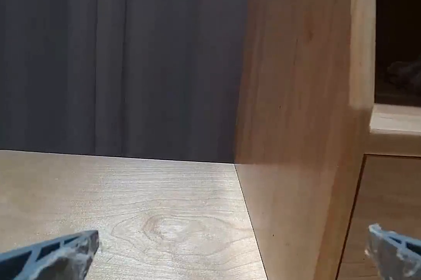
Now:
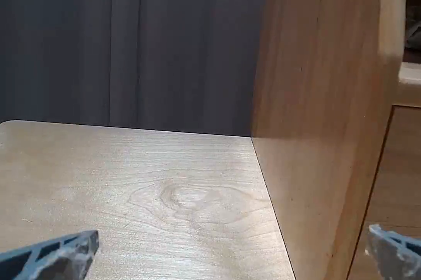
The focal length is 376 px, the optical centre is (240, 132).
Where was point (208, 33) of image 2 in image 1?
[193, 57]
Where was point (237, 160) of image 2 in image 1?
[220, 188]
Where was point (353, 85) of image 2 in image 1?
[322, 130]
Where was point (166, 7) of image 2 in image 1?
[151, 31]
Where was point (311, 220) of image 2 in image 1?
[288, 255]
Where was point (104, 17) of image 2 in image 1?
[89, 42]
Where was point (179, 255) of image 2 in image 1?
out of view
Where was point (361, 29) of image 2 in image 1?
[329, 78]
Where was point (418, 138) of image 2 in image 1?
[384, 181]
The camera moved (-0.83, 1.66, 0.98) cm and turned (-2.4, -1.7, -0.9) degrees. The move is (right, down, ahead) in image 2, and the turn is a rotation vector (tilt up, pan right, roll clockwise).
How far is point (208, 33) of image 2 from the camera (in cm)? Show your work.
In image 1: (193, 57)
Lens distortion: small
Without the rotation = (193, 57) rotated by (2.4, 1.7, 0.9) degrees = (205, 40)
Parallax in y = 40 - 33 = 7 px, too small to triangulate
Estimated depth ≈ 98.0 cm
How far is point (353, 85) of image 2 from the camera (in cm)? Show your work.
In image 1: (322, 130)
Lens distortion: small
Without the rotation = (322, 130) rotated by (2.4, 1.7, 0.9) degrees = (334, 116)
Parallax in y = 116 - 85 = 31 px
Pixels from centre = 116 - 132 = -16 px
Depth = (focal length · move down - pixels from centre · move ahead) / parallax = (376 · 1.66 - (-16) · 0.98) / 31 = (624.16 - (-15.68)) / 31 = 639.84 / 31 = 20.6 cm
